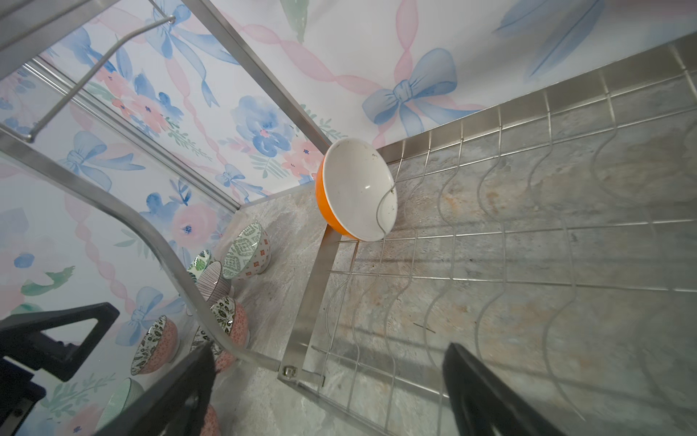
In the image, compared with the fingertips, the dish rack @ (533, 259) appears higher.
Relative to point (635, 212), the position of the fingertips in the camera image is lower.
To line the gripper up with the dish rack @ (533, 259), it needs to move 18.4 cm to the right.
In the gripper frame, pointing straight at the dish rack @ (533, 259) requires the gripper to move down.
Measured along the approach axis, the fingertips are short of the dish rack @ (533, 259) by 11.4 cm.
